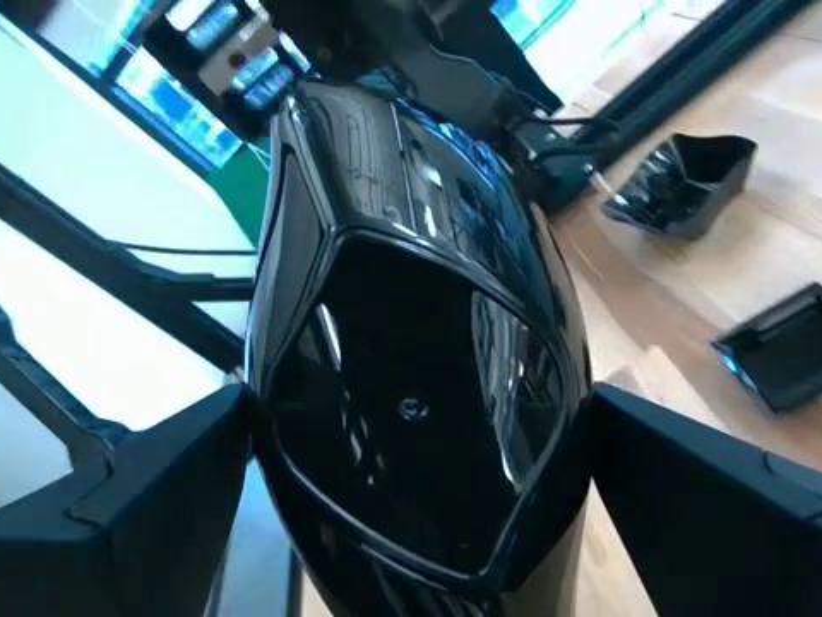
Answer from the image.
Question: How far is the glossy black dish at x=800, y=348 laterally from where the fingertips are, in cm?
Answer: Roughly 21.9 centimetres to the right for the glossy black dish at x=800, y=348.

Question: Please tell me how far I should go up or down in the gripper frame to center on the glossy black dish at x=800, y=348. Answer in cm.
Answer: The TCP, moving up or down in the gripper's own frame to center on the glossy black dish at x=800, y=348, needs to go 6.8 centimetres down.

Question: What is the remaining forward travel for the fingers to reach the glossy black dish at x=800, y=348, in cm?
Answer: 17.3 centimetres along the approach axis.

